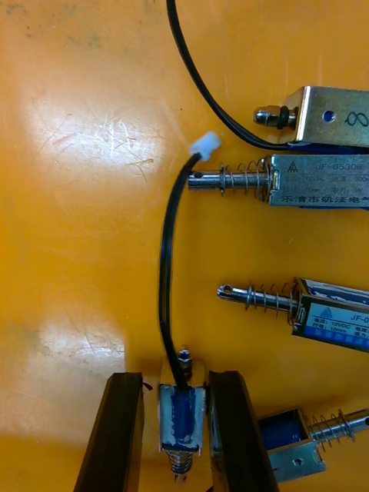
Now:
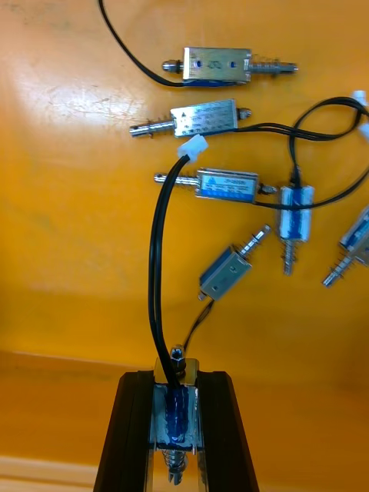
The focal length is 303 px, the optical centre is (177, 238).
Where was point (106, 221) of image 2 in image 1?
[129, 345]
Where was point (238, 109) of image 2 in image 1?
out of view
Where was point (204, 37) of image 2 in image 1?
[323, 71]
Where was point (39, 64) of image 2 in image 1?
[44, 100]
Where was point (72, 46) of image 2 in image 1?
[100, 74]
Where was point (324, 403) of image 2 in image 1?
out of view
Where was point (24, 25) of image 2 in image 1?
[25, 38]
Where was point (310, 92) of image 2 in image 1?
out of view
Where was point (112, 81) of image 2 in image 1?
[161, 133]
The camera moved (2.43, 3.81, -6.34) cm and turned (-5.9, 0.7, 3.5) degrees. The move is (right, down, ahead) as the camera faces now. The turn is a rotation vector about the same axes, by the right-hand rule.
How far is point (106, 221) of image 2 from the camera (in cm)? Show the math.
Same point in image 1: (129, 345)
Lens distortion: small
Without the rotation = (129, 345) rotated by (5.9, -0.7, -3.5) degrees = (132, 314)
Shift in y = 314 - 221 = 93 px
Pixels from centre = 314 - 238 = 76 px
Depth = (focal length * move down - pixels from centre * move ahead) / shift = (303 * 3.81 - 76 * (-6.34)) / 93 = (1154.43 - (-481.84)) / 93 = 1636.27 / 93 = 17.6 cm
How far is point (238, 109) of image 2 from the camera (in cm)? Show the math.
Same point in image 1: out of view, so can't triangulate
Depth by eye: about 14.9 cm
